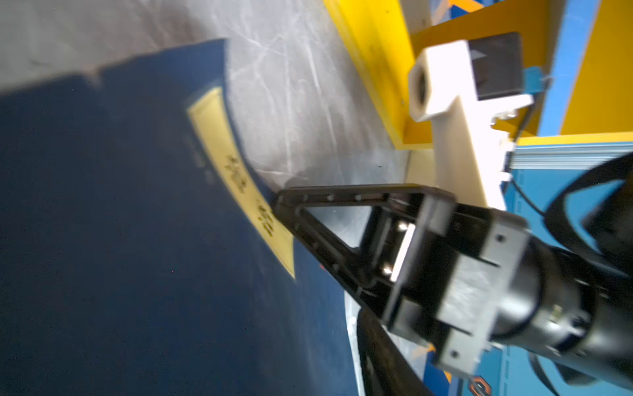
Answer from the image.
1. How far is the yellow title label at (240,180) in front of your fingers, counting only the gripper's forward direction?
Something like 2.3 in.
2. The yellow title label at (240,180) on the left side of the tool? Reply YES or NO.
YES
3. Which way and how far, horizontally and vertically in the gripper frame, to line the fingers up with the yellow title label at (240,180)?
The gripper should go 1.5 in to the left and 1.4 in up.
